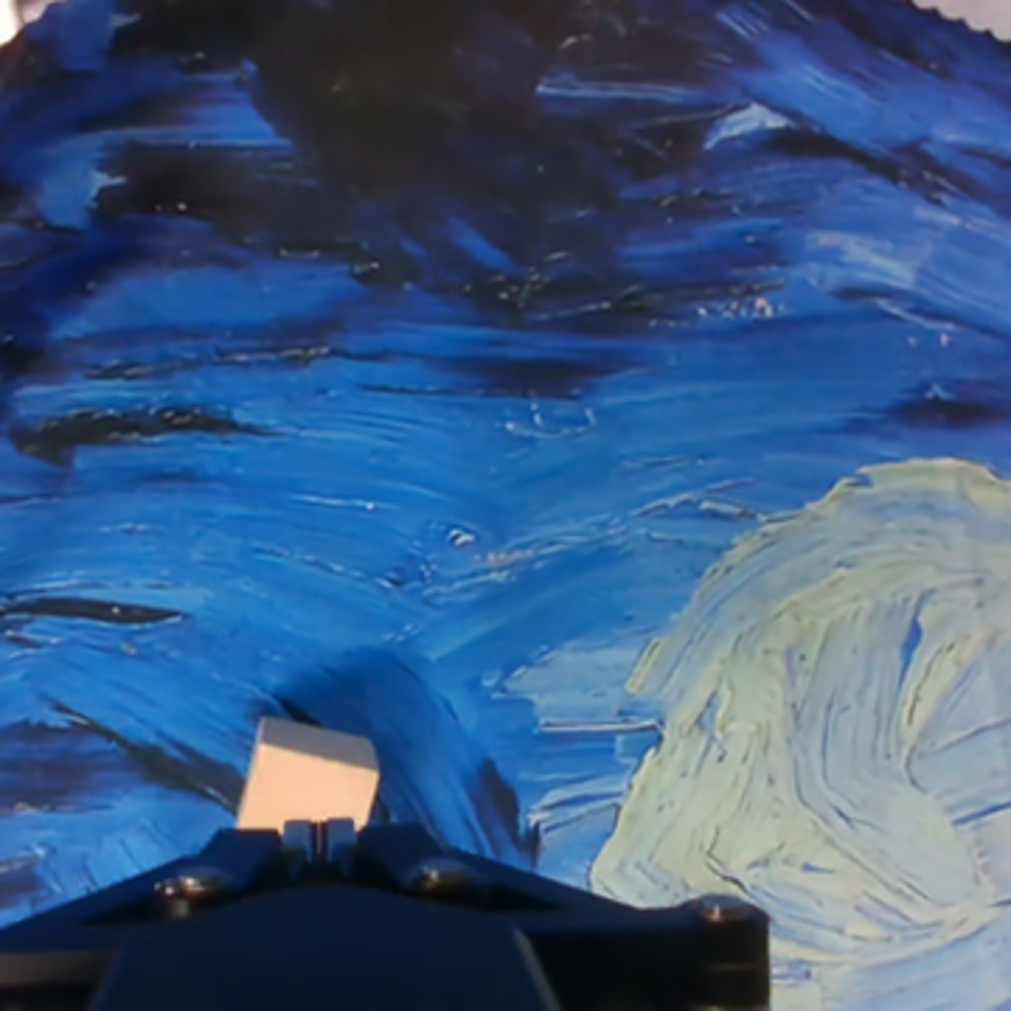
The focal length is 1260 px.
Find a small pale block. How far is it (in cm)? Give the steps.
Location: (313, 773)
Endpoints: (251, 771), (374, 798)
Span in pixels = √((374 - 251)² + (798 - 771)²) = 126 px
Actual span ≈ 3.2 cm
Depth = focal length · actual span / span in pixels = 1260 · 3.2 / 126 = 32.0 cm
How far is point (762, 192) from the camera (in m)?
0.324
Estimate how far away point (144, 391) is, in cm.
32.4
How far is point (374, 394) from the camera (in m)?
0.326
